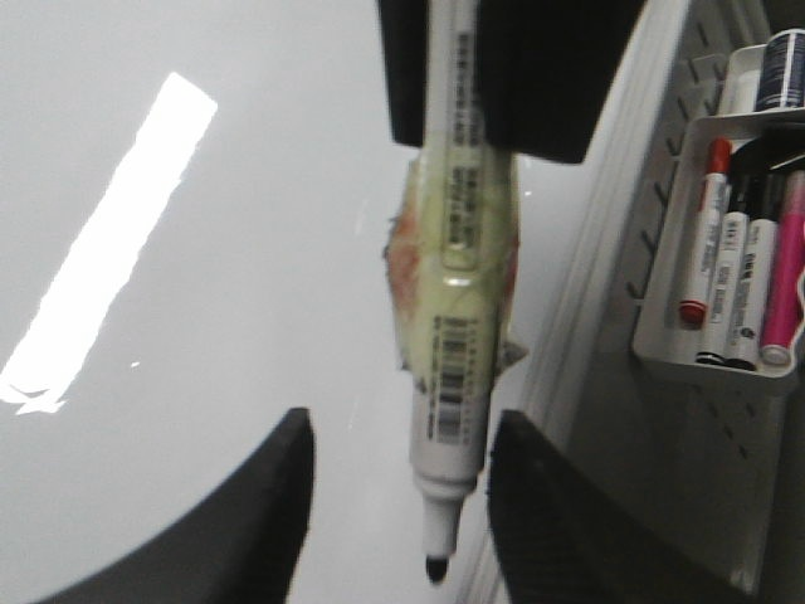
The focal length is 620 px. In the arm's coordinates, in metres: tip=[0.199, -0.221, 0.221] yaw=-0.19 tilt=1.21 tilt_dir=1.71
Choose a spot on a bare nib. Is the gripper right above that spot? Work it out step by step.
Bare nib: pixel (437, 566)
Spot straight below the gripper: (406, 456)
Offset right in the picture ~ -0.010 m, after correcting for the viewing angle (in raw pixels, the point is right of the landing spot)
Offset up in the picture ~ -0.012 m
Picture right, in the arm's axes = (cos(yaw), sin(yaw)) = (cos(-0.19), sin(-0.19)) = (0.982, -0.189)
Picture up, in the arm's axes = (-sin(yaw), cos(yaw)) = (0.189, 0.982)
Move = offset right * picture right + offset up * picture up = -0.010 * (0.982, -0.189) + (-0.012) * (0.189, 0.982) = (-0.012, -0.010) m
Target = tip + move = (0.199, -0.221) + (-0.012, -0.010) = (0.187, -0.231) m
Length of the move = sqrt((-0.012)**2 + (-0.010)**2) = 0.016 m
Lined up (within 0.02 m)? 0.016 < 0.02, so yes
